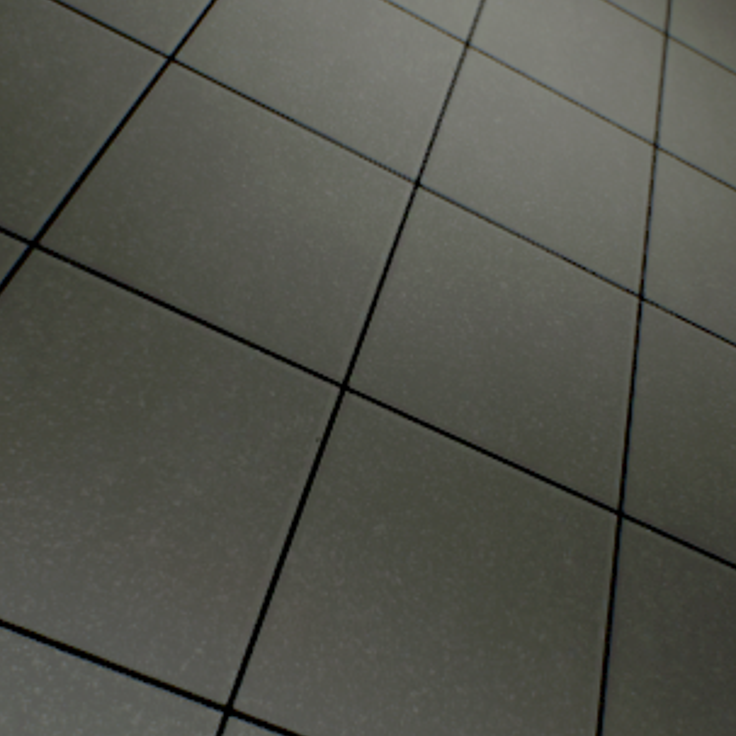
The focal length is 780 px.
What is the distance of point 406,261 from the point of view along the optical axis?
139 cm

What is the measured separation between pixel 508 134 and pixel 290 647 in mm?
1183

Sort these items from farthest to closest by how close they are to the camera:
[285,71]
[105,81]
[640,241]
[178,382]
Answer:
[640,241] → [285,71] → [105,81] → [178,382]

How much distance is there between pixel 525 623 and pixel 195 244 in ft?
2.52

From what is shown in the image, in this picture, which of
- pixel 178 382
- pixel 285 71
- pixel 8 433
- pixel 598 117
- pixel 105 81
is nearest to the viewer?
pixel 8 433

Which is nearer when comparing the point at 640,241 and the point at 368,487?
the point at 368,487

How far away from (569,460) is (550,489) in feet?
0.25

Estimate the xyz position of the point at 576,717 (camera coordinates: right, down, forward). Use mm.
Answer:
(289, 488, 1057)

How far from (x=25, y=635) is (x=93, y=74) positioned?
0.94 metres

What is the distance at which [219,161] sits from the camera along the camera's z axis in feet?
4.43

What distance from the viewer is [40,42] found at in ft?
4.41

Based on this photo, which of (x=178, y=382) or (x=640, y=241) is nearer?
(x=178, y=382)

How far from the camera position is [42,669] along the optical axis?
0.85 meters

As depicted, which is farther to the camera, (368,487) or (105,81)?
(105,81)

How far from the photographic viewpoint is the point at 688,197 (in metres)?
1.82

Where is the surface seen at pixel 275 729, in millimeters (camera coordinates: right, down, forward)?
(-112, 438, 908)

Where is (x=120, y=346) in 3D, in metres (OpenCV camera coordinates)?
(-0.35, -0.03, 1.10)

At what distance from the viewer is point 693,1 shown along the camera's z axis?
2348 mm

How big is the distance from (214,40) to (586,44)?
0.98 metres

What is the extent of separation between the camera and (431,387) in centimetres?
126

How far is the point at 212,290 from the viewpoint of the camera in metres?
1.21

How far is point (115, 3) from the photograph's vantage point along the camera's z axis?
1.46 meters

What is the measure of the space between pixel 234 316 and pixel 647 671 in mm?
816
